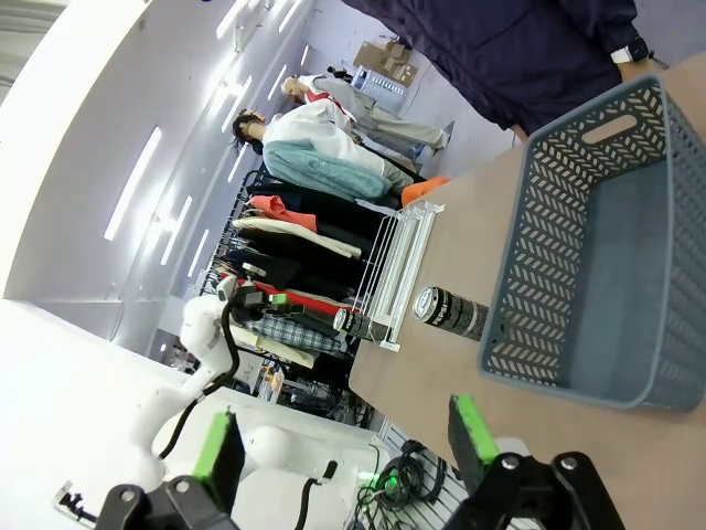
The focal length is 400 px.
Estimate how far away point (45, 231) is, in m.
2.174
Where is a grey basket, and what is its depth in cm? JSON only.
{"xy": [552, 243], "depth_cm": 43.6}
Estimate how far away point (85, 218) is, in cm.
262.0
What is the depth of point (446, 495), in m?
0.743
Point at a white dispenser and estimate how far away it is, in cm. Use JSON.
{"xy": [398, 265], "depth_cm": 108.9}
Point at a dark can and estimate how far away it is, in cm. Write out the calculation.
Position in the image: (449, 311)
Endpoints: (444, 329), (455, 295)
Size in pixels = √((455 - 444)² + (329 - 295)²) = 36 px
True size ≈ 5.1 cm
Depth = focal length × true size / size in pixels = 400 × 5.1 / 36 = 56.7 cm
